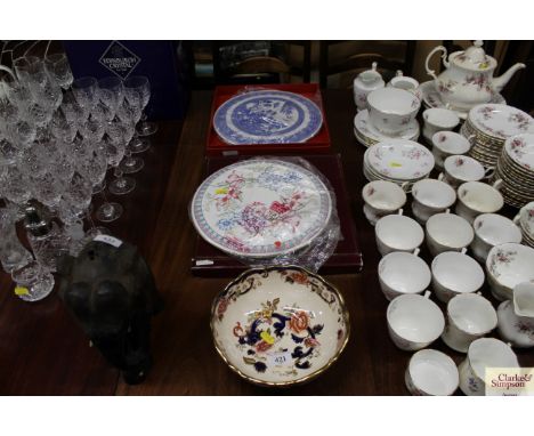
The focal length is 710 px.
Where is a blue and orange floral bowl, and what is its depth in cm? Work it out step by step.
Pixel: (280, 325)
Endpoints: (211, 324), (349, 325)
Apparent size = √((349 - 211)² + (325 - 324)²) = 138 px
Physical size ≈ 23.3 cm
Distance from the camera = focal length × physical size / apparent size = 710 × 23.3 / 138 = 119.9 cm
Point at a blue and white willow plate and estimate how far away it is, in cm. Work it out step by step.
Pixel: (267, 118)
Endpoints: (213, 120), (322, 116)
Apparent size = √((322 - 213)² + (120 - 116)²) = 109 px
Physical size ≈ 23.9 cm
Distance from the camera = focal length × physical size / apparent size = 710 × 23.9 / 109 = 155.7 cm
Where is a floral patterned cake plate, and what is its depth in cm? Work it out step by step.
Pixel: (261, 208)
Endpoints: (191, 212), (331, 203)
Apparent size = √((331 - 191)² + (212 - 203)²) = 140 px
Physical size ≈ 26.7 cm
Distance from the camera = focal length × physical size / apparent size = 710 × 26.7 / 140 = 135.4 cm
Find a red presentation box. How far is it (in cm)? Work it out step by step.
Pixel: (332, 266)
Endpoints: (193, 255), (350, 214)
Apparent size = √((350 - 193)² + (255 - 214)²) = 162 px
Physical size ≈ 29.2 cm
Distance from the camera = focal length × physical size / apparent size = 710 × 29.2 / 162 = 128.0 cm
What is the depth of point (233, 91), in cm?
165.8
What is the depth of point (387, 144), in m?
1.488
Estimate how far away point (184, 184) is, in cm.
145.4
